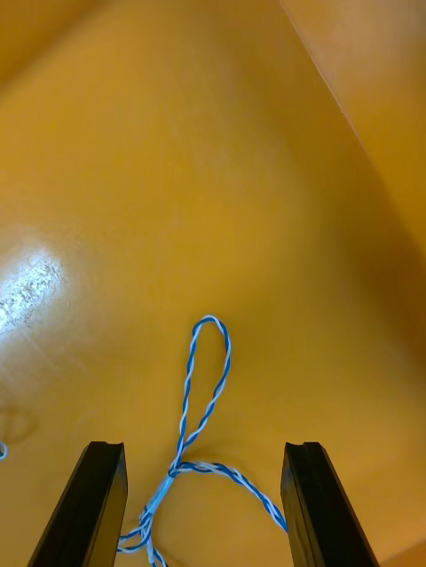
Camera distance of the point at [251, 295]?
About 5.6 inches.
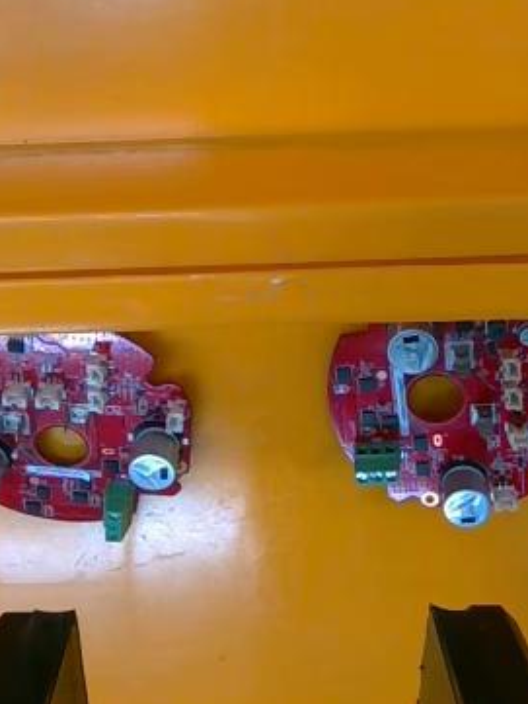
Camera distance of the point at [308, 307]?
About 7.6 inches.
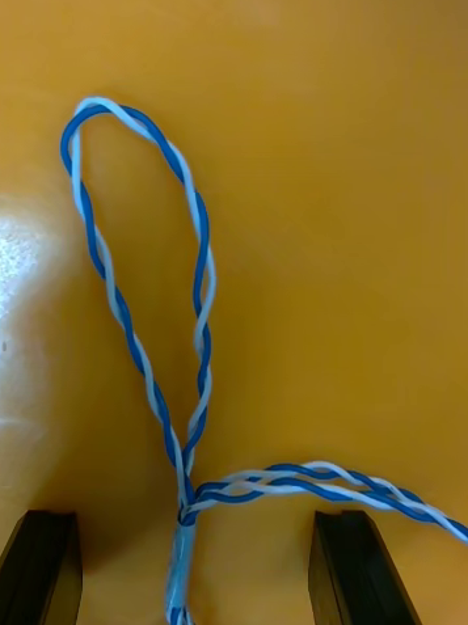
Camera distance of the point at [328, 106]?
About 2.8 inches.
